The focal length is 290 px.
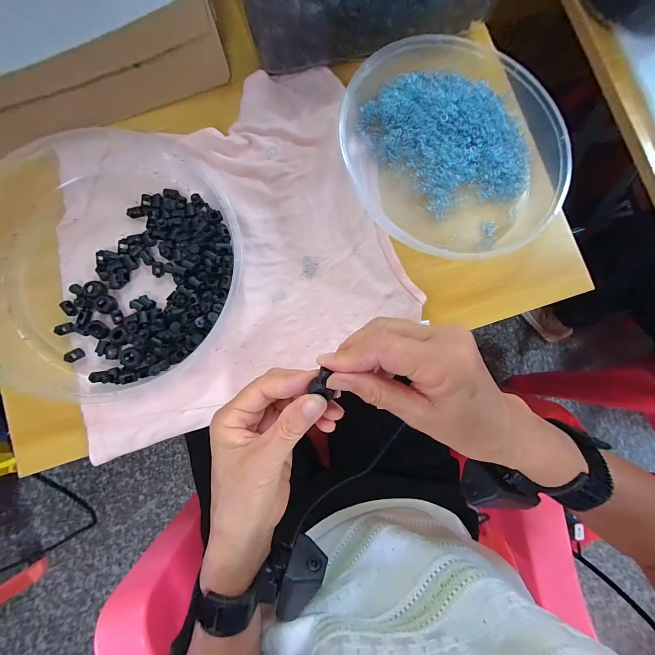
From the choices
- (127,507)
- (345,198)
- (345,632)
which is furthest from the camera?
(127,507)

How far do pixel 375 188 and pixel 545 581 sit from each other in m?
0.467

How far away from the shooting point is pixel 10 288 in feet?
0.881

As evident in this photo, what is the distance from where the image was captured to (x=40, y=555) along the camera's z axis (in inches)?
26.86

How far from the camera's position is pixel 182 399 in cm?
27.2

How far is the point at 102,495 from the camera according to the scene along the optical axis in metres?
0.728

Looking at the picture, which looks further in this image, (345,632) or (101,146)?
(101,146)

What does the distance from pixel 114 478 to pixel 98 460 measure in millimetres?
644

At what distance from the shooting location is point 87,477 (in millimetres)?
730

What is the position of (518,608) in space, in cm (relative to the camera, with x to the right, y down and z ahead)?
(12.3, 18.1, 18.6)

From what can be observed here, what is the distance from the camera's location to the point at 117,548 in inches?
28.08

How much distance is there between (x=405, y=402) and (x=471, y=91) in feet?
1.110

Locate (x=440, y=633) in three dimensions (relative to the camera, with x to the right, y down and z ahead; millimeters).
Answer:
(76, 208, 196)

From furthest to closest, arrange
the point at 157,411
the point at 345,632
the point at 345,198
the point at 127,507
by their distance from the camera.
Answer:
the point at 127,507, the point at 345,198, the point at 157,411, the point at 345,632

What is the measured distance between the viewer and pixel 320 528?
323mm

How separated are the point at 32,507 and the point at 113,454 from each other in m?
0.771

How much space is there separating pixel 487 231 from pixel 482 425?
22.6 centimetres

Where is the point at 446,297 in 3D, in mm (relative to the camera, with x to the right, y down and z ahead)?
(125, -31, 303)

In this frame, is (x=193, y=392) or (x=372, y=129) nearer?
(x=193, y=392)

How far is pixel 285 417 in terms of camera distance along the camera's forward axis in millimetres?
190

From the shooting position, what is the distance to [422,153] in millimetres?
304

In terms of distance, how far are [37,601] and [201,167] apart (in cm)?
104.4

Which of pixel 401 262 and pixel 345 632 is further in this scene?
pixel 401 262
